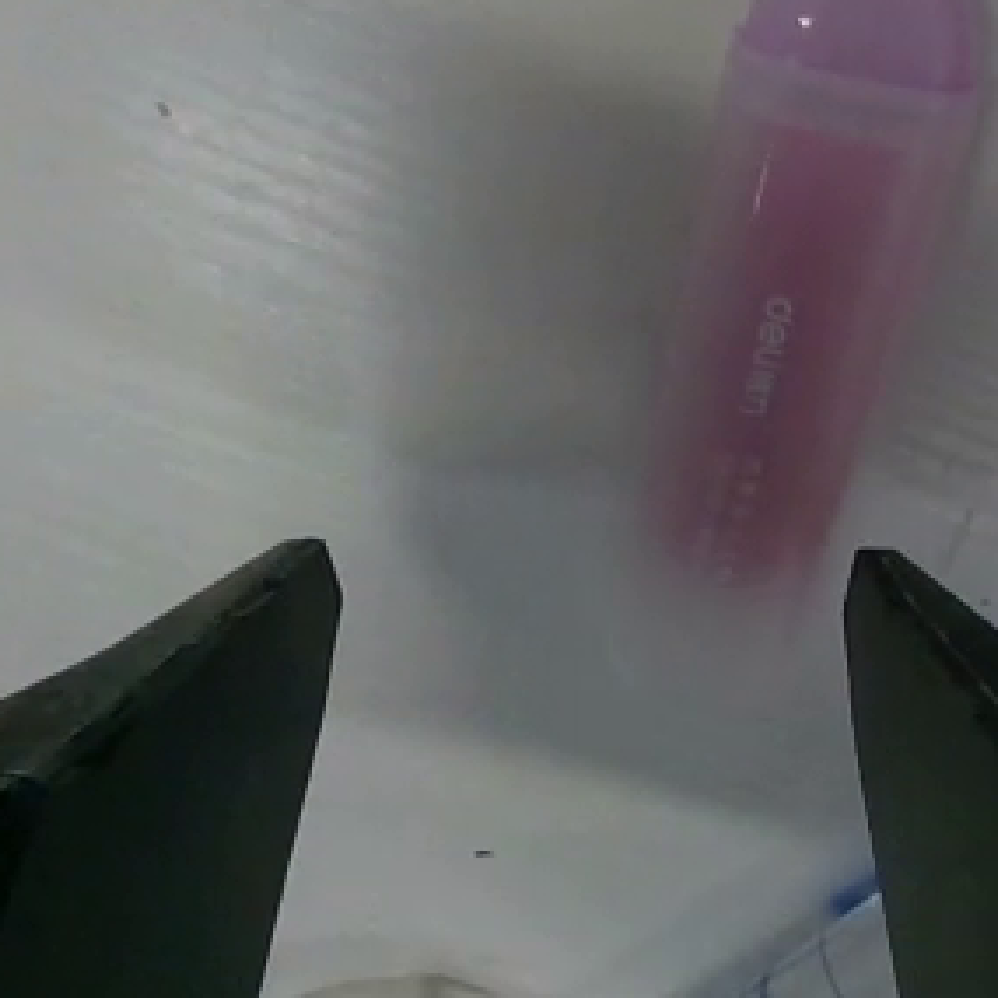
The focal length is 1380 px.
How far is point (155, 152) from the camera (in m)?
0.15
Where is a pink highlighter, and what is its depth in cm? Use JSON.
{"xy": [859, 57], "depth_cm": 13.4}
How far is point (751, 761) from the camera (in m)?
0.18
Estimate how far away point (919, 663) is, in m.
0.11
